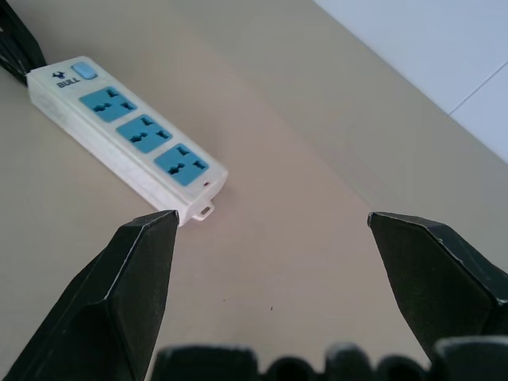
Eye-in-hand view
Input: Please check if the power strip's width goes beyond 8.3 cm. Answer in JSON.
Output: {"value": false}
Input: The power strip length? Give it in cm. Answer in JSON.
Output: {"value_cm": 17.0}
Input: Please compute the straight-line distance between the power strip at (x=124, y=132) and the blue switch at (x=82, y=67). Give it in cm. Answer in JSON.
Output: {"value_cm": 7.4}
